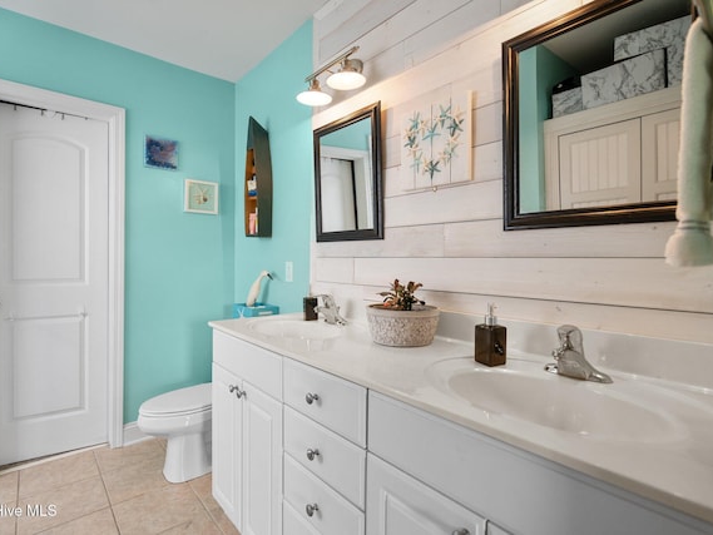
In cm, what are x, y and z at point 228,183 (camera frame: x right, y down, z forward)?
(-95, -62, 269)

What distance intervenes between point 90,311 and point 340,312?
62.8 inches

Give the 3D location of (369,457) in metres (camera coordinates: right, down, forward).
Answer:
(0.03, 0.46, 0.90)

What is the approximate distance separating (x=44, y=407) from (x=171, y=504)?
3.34 ft

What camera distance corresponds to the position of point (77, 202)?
2.15 metres

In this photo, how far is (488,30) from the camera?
4.02 feet

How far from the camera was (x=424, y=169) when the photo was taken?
4.66 ft

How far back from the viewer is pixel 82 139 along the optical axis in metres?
2.15

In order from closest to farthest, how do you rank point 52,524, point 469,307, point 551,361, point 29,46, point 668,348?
point 668,348 < point 551,361 < point 469,307 < point 52,524 < point 29,46

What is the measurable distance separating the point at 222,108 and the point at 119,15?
795 millimetres

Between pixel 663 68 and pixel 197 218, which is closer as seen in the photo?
pixel 663 68

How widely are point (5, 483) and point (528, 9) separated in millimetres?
3068

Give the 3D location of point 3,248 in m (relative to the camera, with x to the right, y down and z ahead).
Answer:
(-1.91, -0.10, 1.93)

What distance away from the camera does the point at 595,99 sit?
1.00m

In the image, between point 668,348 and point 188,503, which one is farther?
point 188,503

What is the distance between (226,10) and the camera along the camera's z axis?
1.94 meters

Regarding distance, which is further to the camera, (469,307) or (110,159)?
(110,159)

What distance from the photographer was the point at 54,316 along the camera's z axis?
2090 mm

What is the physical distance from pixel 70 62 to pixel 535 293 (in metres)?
2.69

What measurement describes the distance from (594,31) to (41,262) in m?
2.71

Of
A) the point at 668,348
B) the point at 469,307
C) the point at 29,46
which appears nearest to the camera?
the point at 668,348

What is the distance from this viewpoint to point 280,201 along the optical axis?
2244mm

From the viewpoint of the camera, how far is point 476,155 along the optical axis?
1270mm
